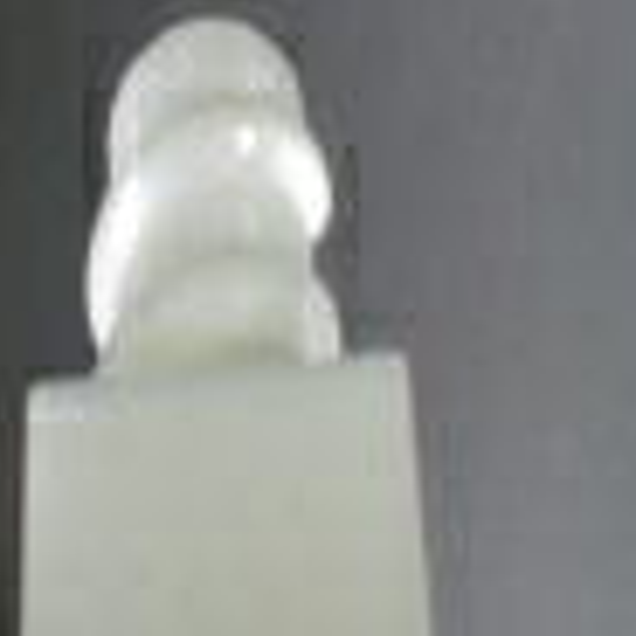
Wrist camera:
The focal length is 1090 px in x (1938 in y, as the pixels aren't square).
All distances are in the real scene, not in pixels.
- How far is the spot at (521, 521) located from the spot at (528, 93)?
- 4.6 cm
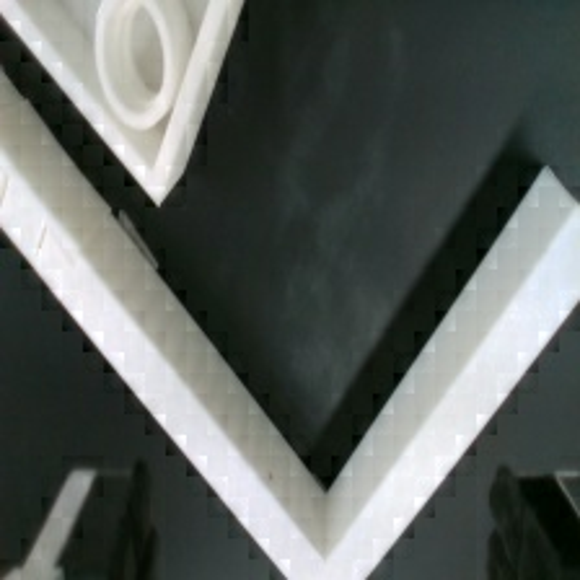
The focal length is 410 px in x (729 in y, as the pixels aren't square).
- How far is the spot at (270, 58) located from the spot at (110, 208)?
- 9.6 cm
